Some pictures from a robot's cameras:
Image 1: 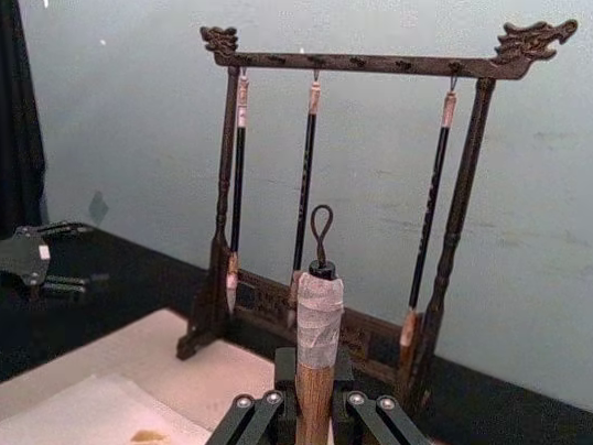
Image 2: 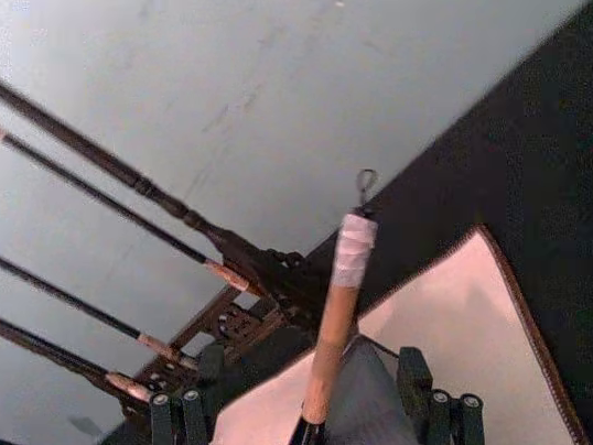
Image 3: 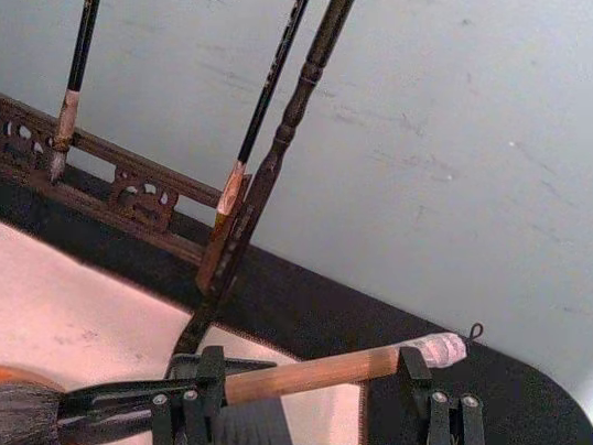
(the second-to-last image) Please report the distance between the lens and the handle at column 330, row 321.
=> 21.2 centimetres
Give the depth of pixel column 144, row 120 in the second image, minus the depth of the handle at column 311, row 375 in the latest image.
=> 24.6 centimetres
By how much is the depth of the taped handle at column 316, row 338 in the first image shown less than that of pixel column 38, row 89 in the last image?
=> 33.4 centimetres
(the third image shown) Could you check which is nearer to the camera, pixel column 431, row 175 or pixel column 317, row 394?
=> pixel column 317, row 394
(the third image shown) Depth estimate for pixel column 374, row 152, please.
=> 43.6 centimetres
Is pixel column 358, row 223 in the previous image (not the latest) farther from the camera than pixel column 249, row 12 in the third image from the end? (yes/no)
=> no
